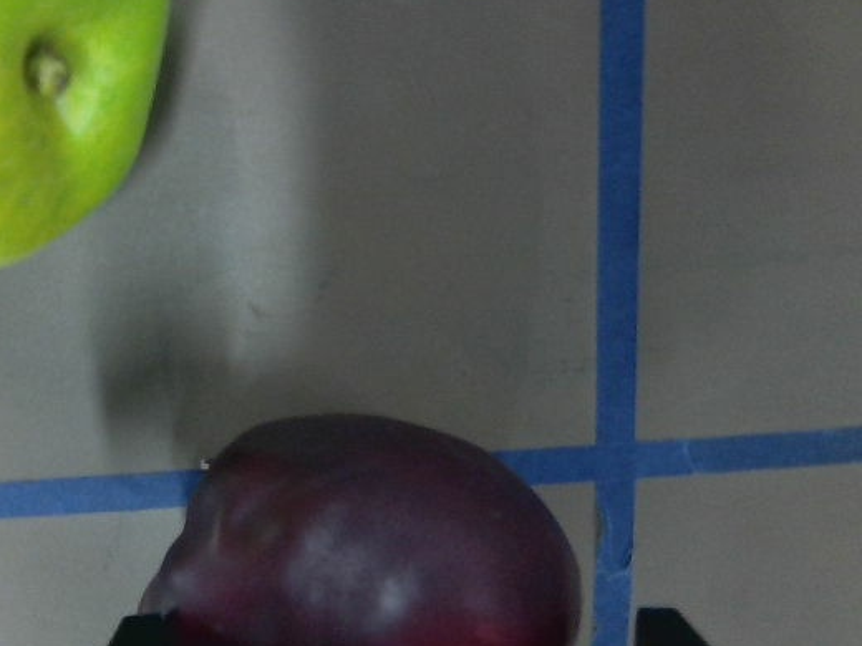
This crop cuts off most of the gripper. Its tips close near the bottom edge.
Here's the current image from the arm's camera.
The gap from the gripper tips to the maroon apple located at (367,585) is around 3.2cm.
